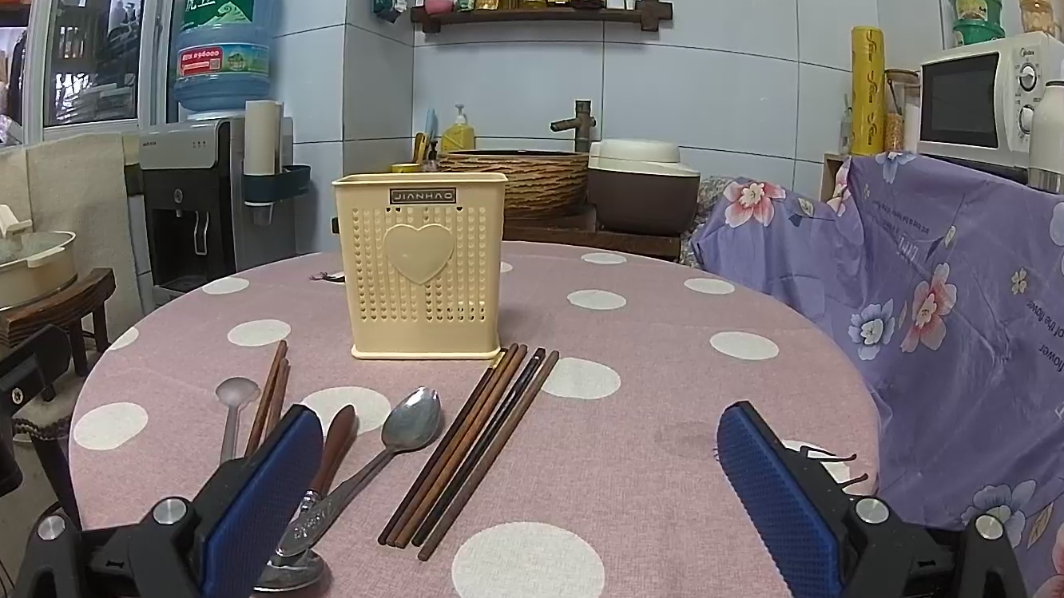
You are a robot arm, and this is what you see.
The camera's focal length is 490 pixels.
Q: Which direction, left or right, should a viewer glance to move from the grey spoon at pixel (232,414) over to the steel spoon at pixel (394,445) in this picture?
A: Right.
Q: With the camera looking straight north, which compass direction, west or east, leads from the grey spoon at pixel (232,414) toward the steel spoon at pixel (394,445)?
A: East.
